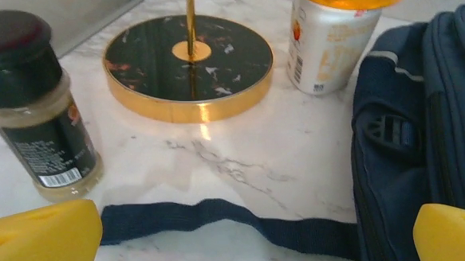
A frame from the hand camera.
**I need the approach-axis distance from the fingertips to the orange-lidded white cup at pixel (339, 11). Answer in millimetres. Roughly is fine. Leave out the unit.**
163

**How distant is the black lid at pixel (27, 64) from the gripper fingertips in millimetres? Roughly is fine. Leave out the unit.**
115

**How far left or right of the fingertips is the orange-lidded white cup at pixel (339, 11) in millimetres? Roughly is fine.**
right 56

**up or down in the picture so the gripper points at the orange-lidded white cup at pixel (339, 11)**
up

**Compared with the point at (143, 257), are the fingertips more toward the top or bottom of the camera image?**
top

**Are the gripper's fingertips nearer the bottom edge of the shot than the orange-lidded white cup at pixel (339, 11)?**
yes

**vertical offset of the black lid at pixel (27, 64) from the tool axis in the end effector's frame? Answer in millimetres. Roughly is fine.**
up 30

